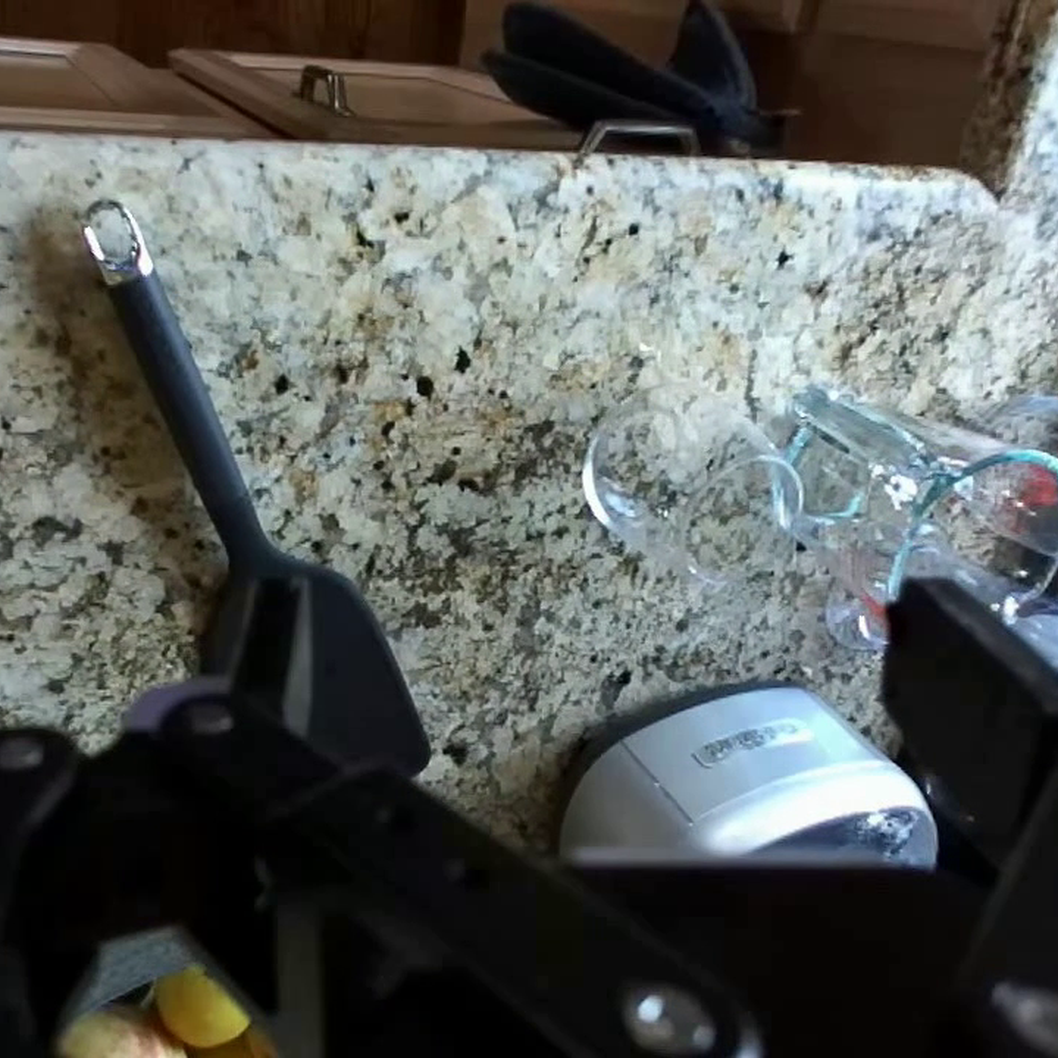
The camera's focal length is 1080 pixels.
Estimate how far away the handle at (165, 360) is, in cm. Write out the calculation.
True size ≈ 16.8 cm
Edges: (98, 202), (247, 552)
Apparent size = √((247 - 98)² + (552 - 202)²) = 380 px
Distance from the camera = focal length × true size / apparent size = 1080 × 16.8 / 380 = 47.7 cm
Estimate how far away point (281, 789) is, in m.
0.10
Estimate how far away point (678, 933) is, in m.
0.09
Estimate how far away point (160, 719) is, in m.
0.12
